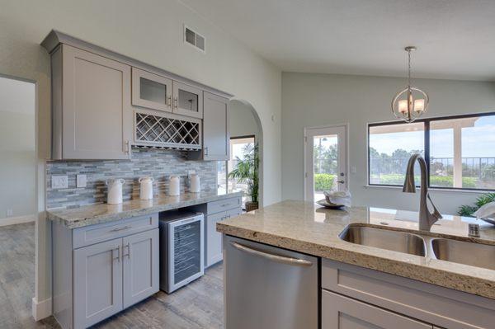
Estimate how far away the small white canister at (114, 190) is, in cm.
234.0
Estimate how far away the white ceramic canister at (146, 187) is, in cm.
261.3
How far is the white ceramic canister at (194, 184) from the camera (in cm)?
319.1
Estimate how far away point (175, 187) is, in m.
2.920
